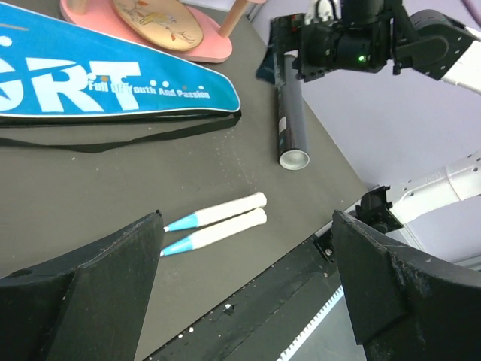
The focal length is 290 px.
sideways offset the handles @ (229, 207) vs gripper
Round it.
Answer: 1 inch to the left
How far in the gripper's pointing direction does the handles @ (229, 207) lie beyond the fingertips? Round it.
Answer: 8 inches
